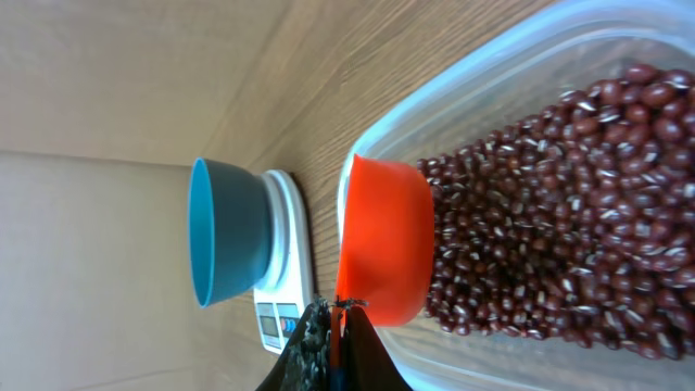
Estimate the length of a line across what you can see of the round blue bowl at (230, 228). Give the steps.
Real span ≈ 13.8 cm
Edges: (230, 165), (230, 297)
Apparent span = 297 − 165 = 132 px
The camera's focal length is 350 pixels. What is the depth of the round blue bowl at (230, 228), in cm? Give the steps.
Depth = focal length × real span ÷ apparent span = 350 × 13.8 ÷ 132 = 36.6 cm
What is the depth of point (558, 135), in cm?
13.4
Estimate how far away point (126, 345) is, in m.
0.99
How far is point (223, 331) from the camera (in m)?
0.74
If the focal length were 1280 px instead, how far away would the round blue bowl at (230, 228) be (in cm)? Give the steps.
Depth = focal length × real span ÷ apparent span = 1280 × 13.8 ÷ 132 = 133.8 cm
